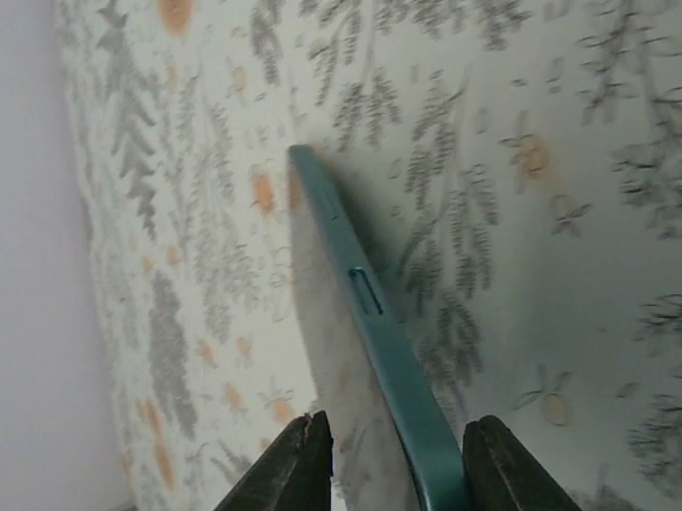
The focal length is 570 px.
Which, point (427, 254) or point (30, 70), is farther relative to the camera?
point (30, 70)

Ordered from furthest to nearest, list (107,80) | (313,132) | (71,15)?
(71,15) → (107,80) → (313,132)

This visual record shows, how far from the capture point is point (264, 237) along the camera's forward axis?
9.86 inches

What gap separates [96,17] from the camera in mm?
387

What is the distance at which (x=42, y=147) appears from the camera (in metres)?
0.510

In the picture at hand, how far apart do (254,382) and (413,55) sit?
19.1 cm

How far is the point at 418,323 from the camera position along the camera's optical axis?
0.177 m

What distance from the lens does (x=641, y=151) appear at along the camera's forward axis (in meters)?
0.109

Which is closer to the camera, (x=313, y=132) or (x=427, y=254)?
(x=427, y=254)

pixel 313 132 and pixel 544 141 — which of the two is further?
pixel 313 132

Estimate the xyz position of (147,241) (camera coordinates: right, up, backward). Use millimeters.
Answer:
(-127, 10, -388)

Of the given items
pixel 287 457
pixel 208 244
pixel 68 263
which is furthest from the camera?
pixel 68 263

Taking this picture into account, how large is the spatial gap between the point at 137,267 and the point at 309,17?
28.3cm

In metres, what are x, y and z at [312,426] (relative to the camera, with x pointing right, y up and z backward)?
(-0.004, -0.026, -0.087)

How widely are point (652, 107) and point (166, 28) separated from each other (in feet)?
0.840

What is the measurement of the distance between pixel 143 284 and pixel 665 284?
0.368 metres

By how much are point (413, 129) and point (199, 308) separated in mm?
212

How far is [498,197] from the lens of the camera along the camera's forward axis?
0.142 meters

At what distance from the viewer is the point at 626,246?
0.381 ft

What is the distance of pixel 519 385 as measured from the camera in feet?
0.486

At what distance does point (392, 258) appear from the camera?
0.182 m

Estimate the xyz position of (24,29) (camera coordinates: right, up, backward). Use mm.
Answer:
(-258, 185, -479)

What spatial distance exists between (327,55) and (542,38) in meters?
0.084
